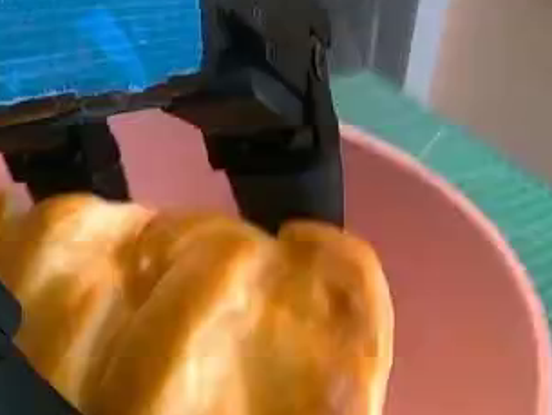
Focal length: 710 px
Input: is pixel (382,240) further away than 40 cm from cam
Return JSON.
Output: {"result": false}
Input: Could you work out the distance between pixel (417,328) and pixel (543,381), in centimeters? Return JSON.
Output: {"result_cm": 5.3}
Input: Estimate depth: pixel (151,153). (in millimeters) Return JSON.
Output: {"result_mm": 274}
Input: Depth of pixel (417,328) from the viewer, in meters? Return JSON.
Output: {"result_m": 0.220}
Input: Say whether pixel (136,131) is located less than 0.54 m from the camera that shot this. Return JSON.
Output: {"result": true}
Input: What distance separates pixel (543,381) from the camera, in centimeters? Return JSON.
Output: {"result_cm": 17.0}
